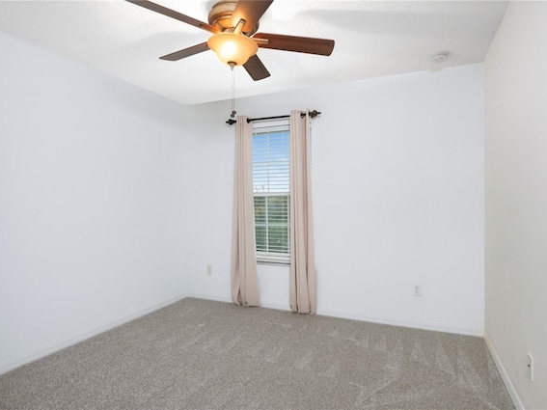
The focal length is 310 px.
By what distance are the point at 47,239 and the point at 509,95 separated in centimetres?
356

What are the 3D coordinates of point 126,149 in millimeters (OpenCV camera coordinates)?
(-1537, -589, 3293)

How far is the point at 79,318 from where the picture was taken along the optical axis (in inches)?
110

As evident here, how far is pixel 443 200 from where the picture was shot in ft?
9.26

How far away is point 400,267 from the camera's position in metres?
2.99

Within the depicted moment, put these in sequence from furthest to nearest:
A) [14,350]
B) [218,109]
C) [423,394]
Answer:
[218,109]
[14,350]
[423,394]

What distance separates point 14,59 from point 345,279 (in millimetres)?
3408

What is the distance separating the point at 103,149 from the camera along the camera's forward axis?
305cm

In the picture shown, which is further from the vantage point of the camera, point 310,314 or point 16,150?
point 310,314

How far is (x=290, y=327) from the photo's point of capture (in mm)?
3001

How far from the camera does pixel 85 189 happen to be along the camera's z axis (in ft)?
9.43

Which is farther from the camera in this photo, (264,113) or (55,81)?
(264,113)

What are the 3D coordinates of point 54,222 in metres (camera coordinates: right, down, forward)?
(-1.82, 0.14, 2.63)

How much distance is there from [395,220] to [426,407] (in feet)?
5.43

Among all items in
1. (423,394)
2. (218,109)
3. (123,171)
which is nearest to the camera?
(423,394)

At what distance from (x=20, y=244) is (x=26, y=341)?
2.46 ft

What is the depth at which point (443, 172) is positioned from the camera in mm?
2818

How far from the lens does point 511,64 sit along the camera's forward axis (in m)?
1.83

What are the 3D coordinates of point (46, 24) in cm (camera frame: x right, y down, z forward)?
(-156, -124, 218)

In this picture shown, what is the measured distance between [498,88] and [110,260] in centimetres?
367

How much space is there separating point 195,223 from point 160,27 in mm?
2414

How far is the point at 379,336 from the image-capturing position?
9.00 feet

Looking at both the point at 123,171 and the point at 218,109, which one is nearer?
the point at 123,171
